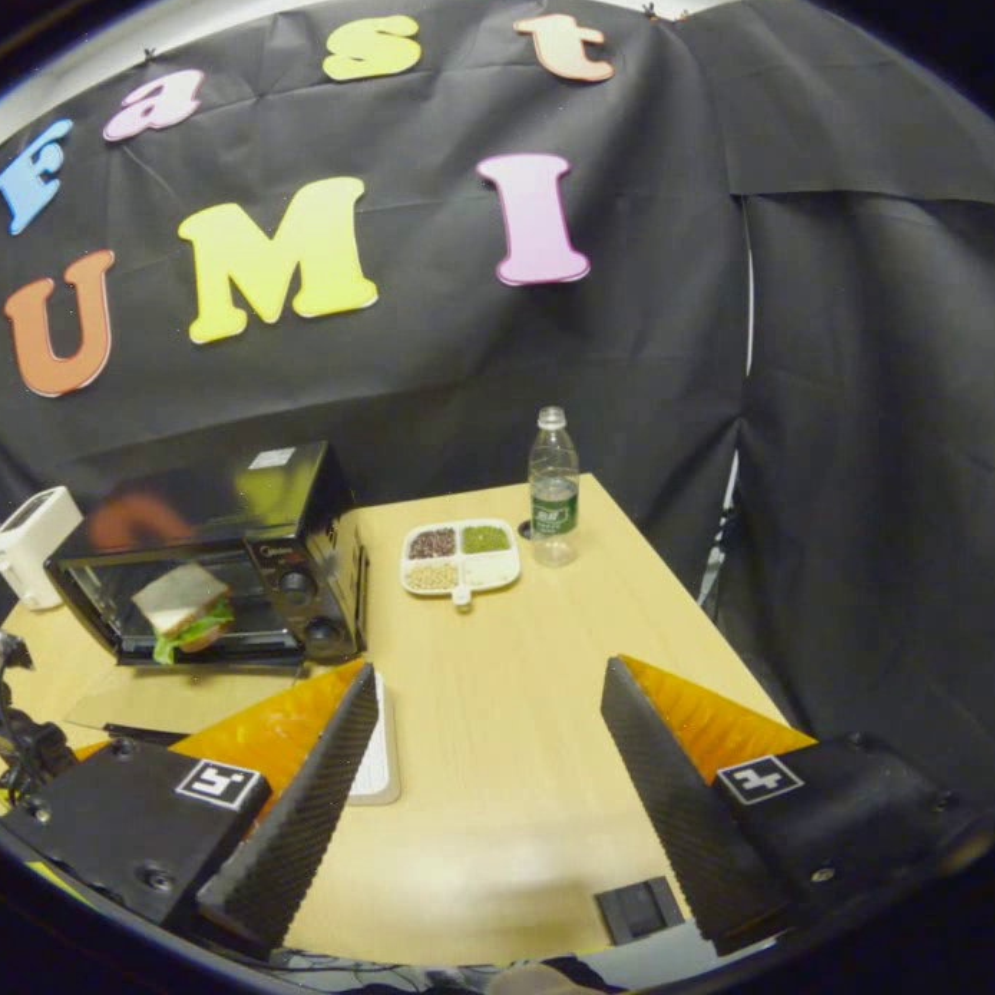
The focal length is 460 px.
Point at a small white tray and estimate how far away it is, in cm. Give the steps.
Location: (488, 569)
Opposite edges: (400, 562), (519, 562)
Size in pixels = 519 - 400 = 119 px
True size ≈ 15.9 cm
Depth = focal length · true size / size in pixels = 460 · 15.9 / 119 = 61.5 cm
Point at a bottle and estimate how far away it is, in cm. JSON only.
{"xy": [552, 452], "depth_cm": 51.7}
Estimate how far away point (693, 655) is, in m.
0.409
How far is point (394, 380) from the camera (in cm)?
75.3
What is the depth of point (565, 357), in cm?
75.4
